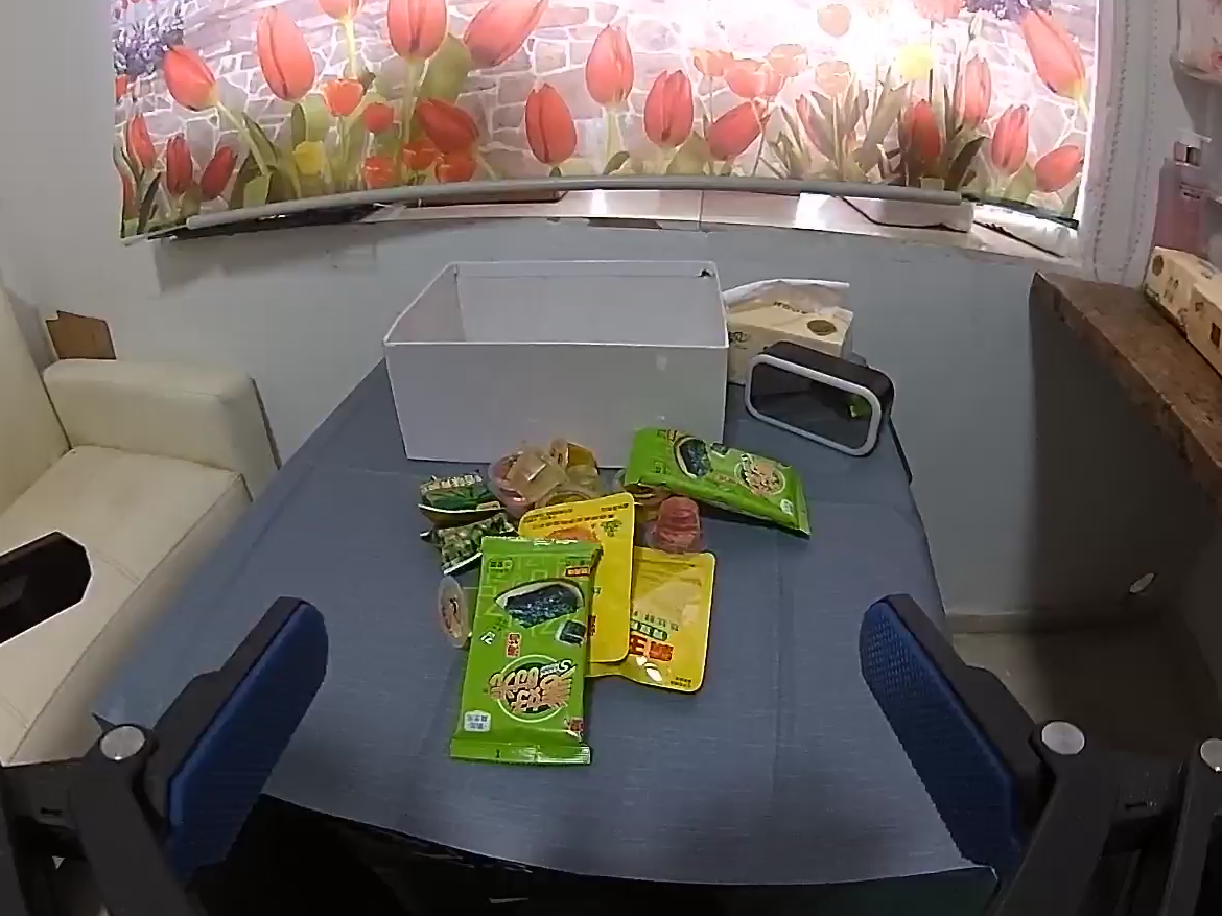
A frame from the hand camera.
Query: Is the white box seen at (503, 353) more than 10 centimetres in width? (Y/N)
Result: Y
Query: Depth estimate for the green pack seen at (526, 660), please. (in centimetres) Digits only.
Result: 36
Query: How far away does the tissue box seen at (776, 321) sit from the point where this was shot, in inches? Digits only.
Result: 25
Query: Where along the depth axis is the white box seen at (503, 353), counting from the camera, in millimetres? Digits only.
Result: 510
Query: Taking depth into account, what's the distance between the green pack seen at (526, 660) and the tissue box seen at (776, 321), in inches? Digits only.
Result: 17
